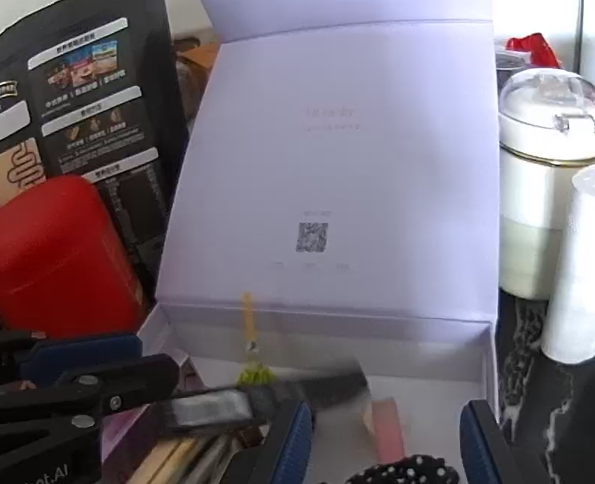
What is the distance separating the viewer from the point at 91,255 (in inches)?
10.17

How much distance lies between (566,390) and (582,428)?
0.030 m

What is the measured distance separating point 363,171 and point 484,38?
136mm

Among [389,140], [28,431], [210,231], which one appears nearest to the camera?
[28,431]

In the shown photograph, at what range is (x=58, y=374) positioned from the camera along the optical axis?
0.159 metres

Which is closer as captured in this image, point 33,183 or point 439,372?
point 439,372

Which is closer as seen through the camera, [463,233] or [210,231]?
[463,233]

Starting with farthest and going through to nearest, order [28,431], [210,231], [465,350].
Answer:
[210,231] → [465,350] → [28,431]

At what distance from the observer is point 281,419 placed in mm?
108

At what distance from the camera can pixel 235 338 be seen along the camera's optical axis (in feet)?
0.985

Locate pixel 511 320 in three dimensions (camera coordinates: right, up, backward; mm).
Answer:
(154, -56, -300)

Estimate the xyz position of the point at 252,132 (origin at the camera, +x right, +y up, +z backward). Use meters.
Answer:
(-0.034, 0.078, -0.320)

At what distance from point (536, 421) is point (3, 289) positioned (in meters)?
0.330

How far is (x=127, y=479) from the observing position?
22.5 cm

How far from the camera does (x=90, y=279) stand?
259 mm

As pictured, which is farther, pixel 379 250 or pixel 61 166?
pixel 61 166

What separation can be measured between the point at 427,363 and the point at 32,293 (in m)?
0.241

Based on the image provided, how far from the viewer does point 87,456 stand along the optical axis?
4.11 inches

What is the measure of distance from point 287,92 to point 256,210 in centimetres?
9.3

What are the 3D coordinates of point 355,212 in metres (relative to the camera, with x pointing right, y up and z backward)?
(0.034, 0.018, -0.273)

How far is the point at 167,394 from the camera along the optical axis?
6.76 inches

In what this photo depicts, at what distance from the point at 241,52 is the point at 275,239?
6.82 inches

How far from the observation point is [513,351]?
10.92 inches
